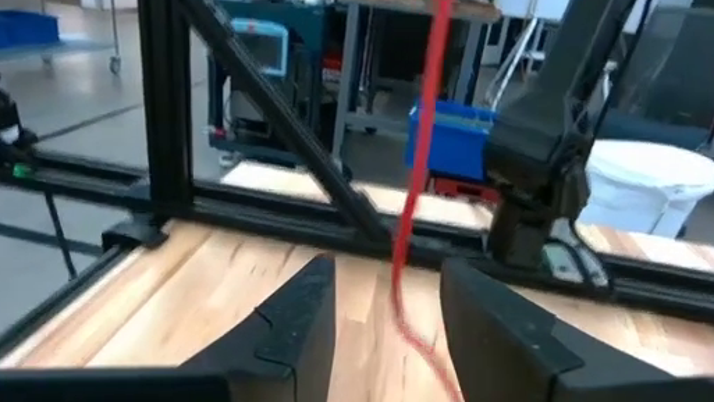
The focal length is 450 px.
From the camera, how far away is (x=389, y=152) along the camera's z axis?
2870 mm

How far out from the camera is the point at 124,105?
319.1 centimetres

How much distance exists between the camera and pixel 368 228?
44.2cm

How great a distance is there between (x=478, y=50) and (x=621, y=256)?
6.098 feet

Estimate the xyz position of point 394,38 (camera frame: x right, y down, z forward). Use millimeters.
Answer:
(259, -1125, 3104)

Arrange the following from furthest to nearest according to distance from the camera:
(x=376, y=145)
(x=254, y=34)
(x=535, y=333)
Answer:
(x=376, y=145), (x=254, y=34), (x=535, y=333)

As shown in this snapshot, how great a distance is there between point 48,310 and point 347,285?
0.237 metres

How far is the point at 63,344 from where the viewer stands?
307mm

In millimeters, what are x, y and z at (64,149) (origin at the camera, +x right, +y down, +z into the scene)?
(-1610, -284, 2430)

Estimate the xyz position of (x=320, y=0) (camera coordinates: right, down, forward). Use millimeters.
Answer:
(-167, -923, 2059)

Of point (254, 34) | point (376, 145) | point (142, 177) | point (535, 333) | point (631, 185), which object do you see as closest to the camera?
point (535, 333)

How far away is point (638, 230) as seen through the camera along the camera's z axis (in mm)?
1446

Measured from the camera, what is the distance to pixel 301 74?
223.7 centimetres

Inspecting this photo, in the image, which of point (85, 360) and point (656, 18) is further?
point (656, 18)

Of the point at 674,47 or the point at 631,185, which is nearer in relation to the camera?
the point at 631,185

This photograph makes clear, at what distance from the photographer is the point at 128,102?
3.269m

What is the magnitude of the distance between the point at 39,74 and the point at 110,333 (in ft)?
14.210

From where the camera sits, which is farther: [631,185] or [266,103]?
[631,185]

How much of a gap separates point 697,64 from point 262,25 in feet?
7.097

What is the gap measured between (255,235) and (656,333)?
1.262 ft

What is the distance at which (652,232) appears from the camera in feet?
4.803

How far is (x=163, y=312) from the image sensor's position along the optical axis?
347mm

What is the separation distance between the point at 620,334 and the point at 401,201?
0.927 feet
